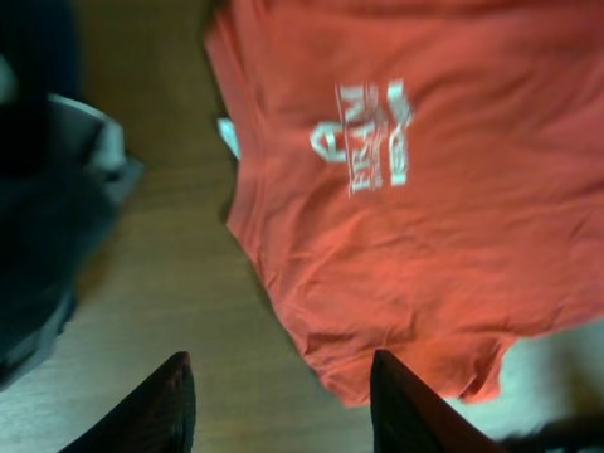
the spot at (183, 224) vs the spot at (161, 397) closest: spot at (161, 397)
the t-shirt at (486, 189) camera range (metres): 0.41
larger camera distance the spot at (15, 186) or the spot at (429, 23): spot at (429, 23)
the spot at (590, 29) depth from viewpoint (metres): 0.39
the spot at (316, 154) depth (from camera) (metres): 0.37
